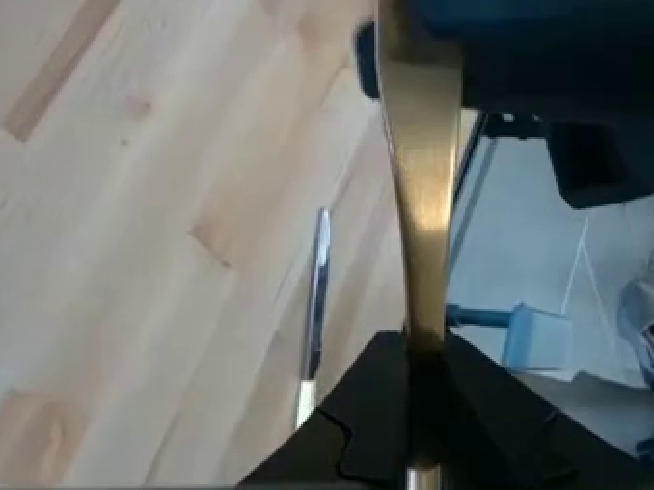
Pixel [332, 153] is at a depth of 38.9 cm.
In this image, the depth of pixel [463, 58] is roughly 8.6 cm.
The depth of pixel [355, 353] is 44.0 cm.
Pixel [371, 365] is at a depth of 9.2 cm.
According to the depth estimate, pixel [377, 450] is 6.6 cm from the camera.
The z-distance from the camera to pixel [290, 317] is 37.4 cm.
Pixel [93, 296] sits 26.6 cm from the camera.
